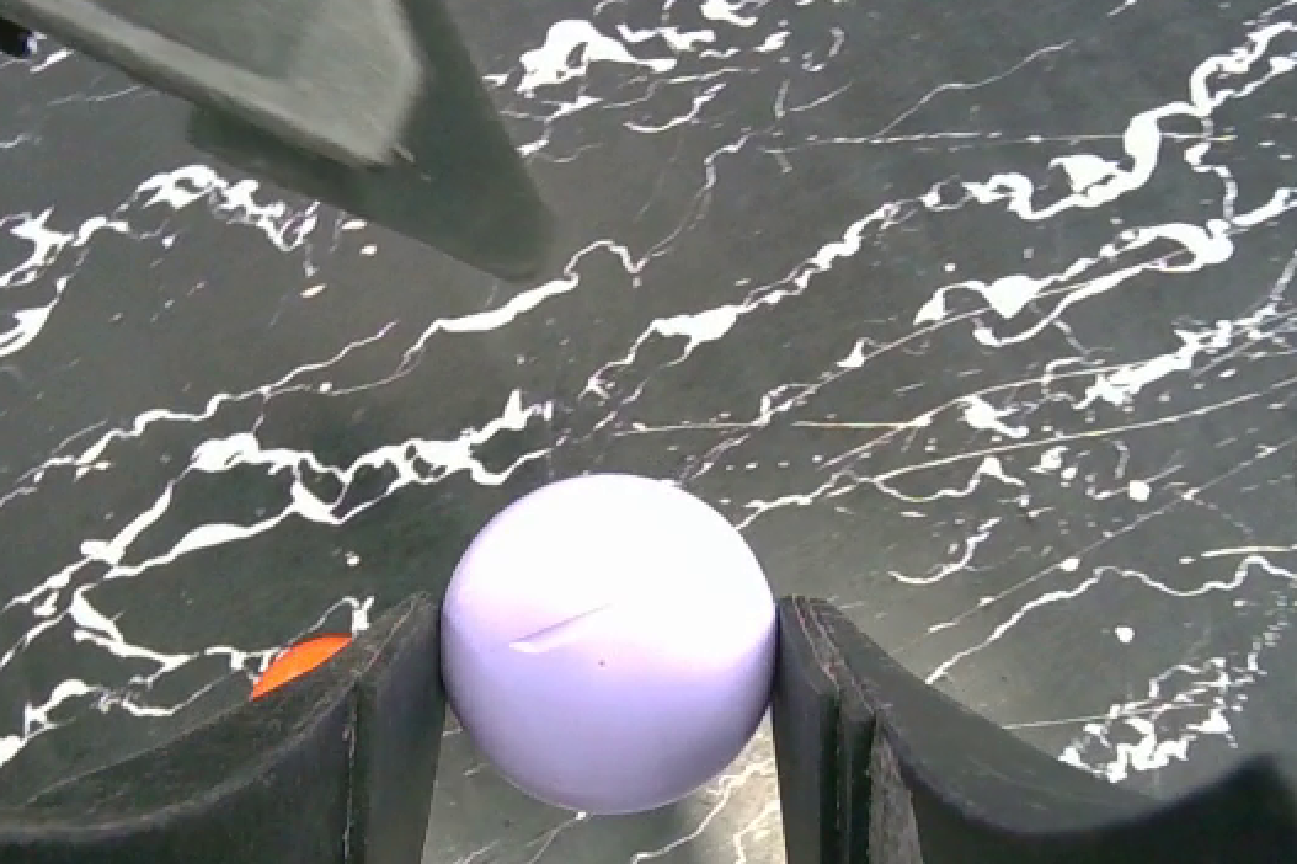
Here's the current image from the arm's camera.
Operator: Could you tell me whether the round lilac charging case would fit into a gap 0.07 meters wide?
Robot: yes
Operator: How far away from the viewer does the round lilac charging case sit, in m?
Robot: around 0.131 meters
